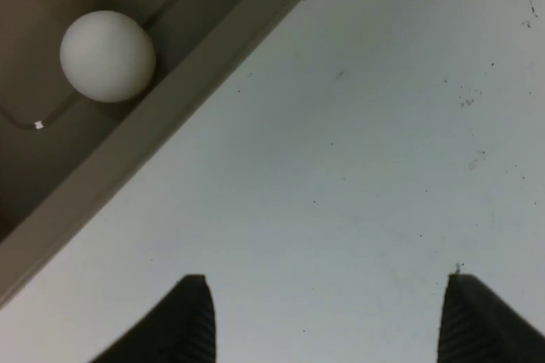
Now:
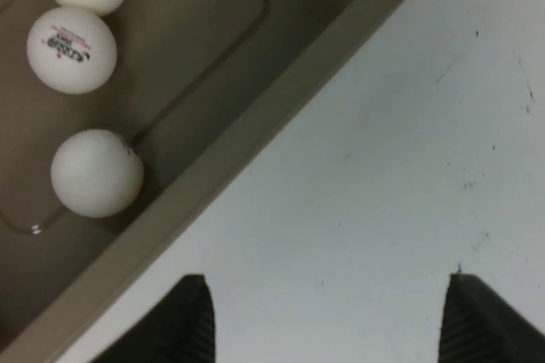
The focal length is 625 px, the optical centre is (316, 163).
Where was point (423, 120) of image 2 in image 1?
[420, 35]
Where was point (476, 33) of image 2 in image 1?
out of view
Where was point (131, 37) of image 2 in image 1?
out of view
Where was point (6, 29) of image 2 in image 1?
out of view
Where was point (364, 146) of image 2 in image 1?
[358, 61]
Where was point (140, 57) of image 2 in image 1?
out of view
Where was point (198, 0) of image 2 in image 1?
out of view
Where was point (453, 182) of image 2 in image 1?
[449, 100]
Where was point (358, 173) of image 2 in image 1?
[352, 89]
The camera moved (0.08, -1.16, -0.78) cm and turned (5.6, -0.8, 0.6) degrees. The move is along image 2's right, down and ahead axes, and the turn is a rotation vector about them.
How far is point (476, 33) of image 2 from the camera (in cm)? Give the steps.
In image 1: out of view, so can't triangulate
Estimated depth ~ 35.7 cm
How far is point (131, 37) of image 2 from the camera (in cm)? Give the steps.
In image 1: out of view, so can't triangulate
Estimated depth ~ 33.1 cm
